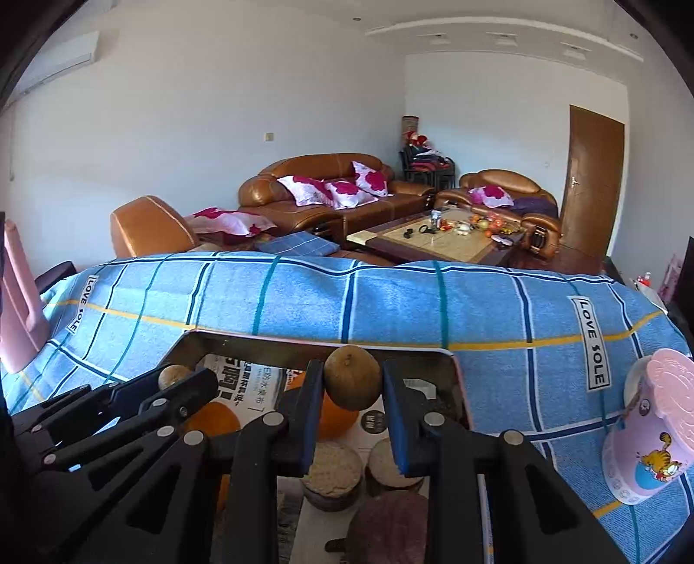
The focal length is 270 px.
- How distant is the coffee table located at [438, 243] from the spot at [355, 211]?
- ~1.00 m
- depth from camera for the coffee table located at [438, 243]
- ~1.36 m
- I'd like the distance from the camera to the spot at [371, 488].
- ~0.11 m
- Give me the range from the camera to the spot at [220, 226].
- ~1.21 m
